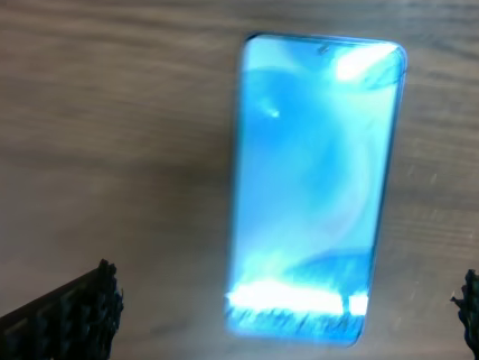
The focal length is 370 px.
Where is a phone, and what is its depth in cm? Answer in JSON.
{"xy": [321, 82], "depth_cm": 16.6}
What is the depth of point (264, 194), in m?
0.18
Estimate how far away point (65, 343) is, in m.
0.07
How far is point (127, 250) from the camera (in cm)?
19.6
